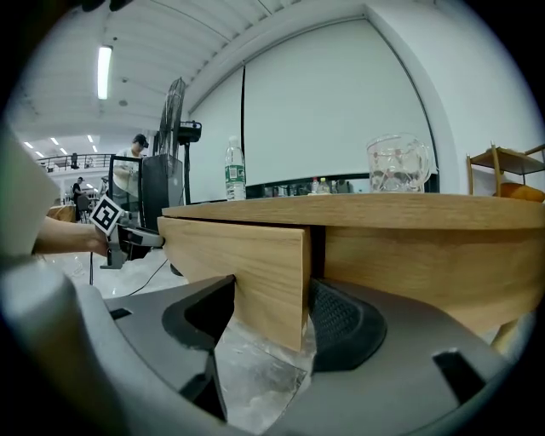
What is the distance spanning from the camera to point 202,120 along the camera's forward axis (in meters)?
1.806

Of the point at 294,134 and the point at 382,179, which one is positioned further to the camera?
the point at 294,134

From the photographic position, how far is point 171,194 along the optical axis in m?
1.200

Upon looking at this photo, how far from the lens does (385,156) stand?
135mm

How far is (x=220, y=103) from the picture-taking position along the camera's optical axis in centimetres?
149.1

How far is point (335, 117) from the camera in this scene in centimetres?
81.0

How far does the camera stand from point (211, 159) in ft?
5.597

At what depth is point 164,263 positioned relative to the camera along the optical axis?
868mm

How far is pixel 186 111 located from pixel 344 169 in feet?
10.960

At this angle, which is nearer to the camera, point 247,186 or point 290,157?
point 290,157

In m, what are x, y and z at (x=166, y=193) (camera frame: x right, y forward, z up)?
(-1.131, 1.127, 0.233)

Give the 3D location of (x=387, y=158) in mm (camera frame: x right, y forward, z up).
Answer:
(157, 133, 78)

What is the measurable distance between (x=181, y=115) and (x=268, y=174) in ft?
9.051

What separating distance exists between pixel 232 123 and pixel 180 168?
34.61 inches

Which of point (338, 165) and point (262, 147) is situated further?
point (262, 147)

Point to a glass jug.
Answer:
(397,166)

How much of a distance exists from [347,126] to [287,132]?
1.701 ft

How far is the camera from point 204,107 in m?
1.750
